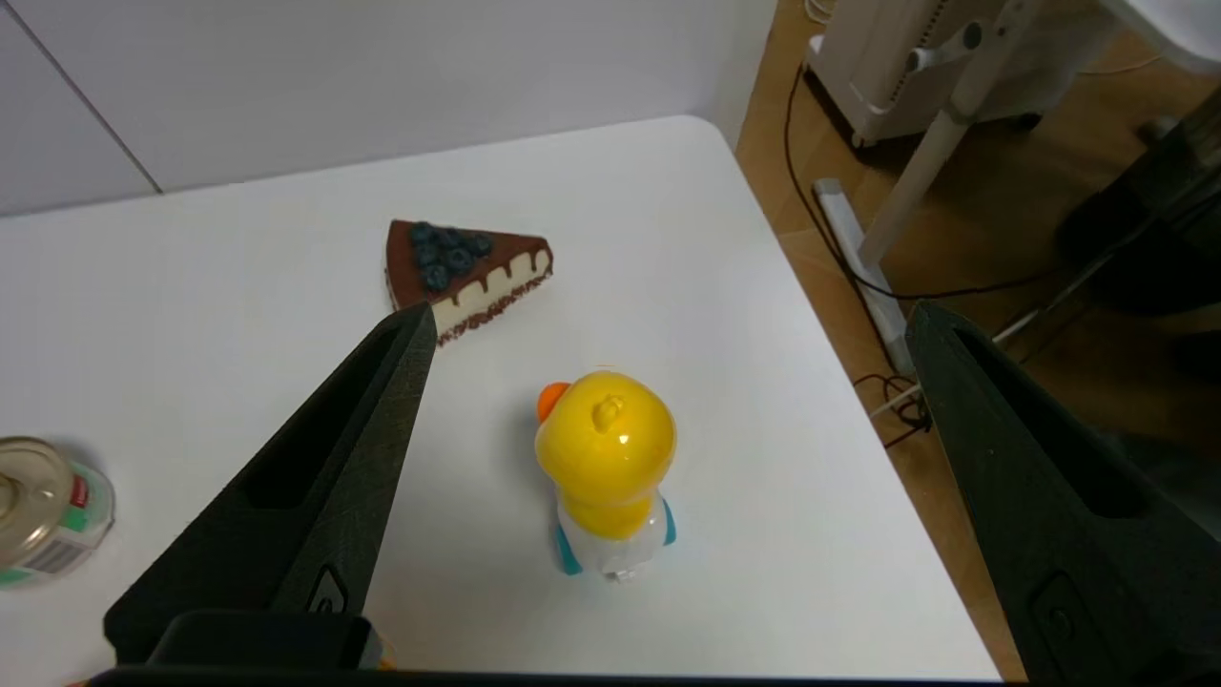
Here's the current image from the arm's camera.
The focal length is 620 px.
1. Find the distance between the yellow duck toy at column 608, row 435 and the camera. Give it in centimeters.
I'd say 22.2 centimeters.
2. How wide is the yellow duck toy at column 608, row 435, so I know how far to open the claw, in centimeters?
Looks like 4.4 centimeters.
